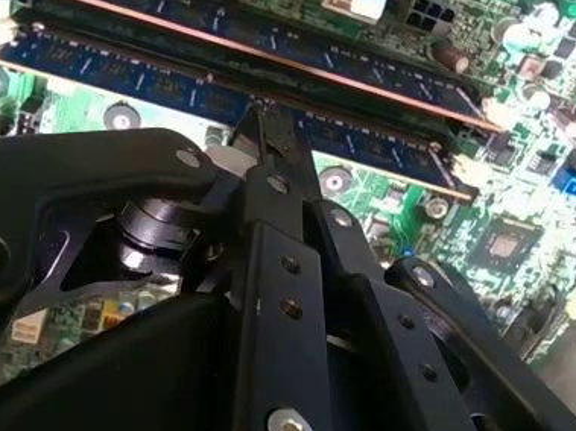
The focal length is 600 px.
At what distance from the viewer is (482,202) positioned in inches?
8.69

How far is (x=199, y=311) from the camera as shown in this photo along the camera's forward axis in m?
0.08

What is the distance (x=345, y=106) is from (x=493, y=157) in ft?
0.19

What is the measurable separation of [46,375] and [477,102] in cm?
15.0

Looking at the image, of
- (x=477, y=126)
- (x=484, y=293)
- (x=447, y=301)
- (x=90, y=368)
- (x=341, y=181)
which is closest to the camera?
(x=90, y=368)

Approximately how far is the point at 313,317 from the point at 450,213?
0.489 feet

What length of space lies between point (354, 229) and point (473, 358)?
33 mm

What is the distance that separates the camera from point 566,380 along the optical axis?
0.849 feet

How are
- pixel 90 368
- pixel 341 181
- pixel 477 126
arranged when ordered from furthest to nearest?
pixel 341 181
pixel 477 126
pixel 90 368

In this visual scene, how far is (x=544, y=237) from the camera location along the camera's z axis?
23.2 cm

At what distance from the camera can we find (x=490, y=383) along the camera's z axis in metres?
0.10

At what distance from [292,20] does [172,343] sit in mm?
125

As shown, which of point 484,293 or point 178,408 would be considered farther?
point 484,293

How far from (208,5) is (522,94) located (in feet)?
0.34

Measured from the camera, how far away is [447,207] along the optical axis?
22.0 cm

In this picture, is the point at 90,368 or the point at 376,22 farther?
the point at 376,22

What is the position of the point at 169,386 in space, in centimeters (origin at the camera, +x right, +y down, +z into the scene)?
(-1.4, 2.0, 7.1)

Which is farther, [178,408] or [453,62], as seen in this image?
[453,62]

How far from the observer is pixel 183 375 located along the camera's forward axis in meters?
0.07

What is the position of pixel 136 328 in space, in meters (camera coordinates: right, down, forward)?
(-0.019, 0.014, 0.077)

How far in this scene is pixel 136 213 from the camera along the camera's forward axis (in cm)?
10.4

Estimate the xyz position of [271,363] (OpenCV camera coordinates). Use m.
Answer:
(-0.002, 0.017, 0.072)

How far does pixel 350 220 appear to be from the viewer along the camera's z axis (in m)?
0.12
